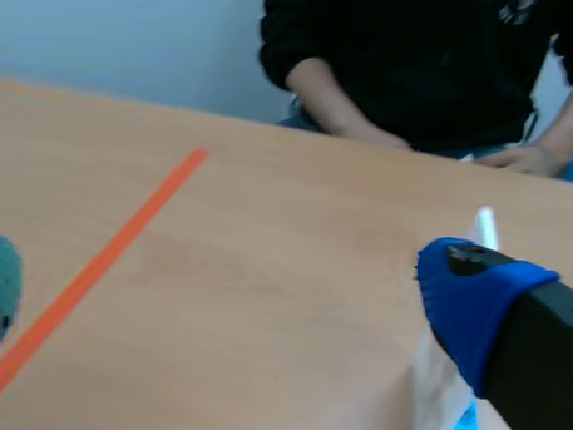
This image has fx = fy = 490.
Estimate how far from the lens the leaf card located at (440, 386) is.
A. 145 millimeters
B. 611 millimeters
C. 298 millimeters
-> C
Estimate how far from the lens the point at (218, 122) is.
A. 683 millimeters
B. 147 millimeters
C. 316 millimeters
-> A
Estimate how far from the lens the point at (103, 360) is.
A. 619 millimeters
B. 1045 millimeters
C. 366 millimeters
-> C
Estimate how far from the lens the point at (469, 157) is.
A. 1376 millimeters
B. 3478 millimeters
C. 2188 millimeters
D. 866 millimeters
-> D
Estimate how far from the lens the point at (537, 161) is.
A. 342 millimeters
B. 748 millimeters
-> B
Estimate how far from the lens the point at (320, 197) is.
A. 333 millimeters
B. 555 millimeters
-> B
